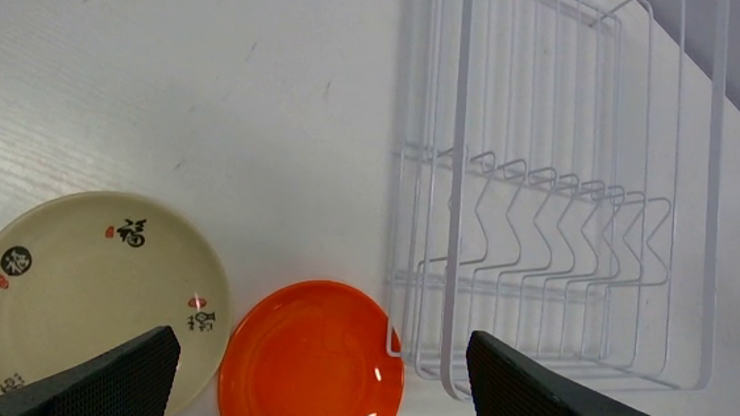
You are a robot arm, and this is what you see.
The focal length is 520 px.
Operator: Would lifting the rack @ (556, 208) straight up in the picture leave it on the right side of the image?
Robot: Yes.
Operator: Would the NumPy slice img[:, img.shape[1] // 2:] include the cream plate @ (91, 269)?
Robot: No.
